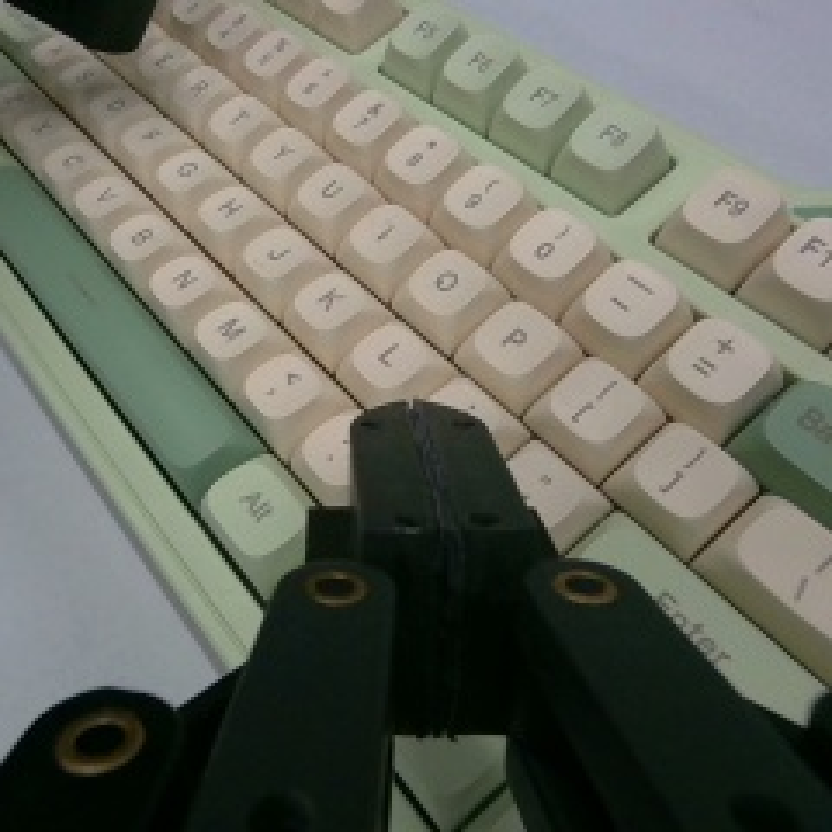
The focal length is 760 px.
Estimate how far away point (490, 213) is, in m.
0.15
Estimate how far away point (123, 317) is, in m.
0.16
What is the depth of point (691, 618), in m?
0.11
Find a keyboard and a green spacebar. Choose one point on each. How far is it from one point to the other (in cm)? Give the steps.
Keyboard: pixel (299, 216), depth ≈ 17.1 cm
Green spacebar: pixel (202, 442), depth ≈ 14.4 cm
Difference across the image ≈ 5.3 cm
Depth difference = 17.1 - 14.4 = 2.7 cm
Distance = sqrt(difference across the image^2 + depth difference^2) = sqrt(5.3^2 + 2.7^2) = 5.9 cm
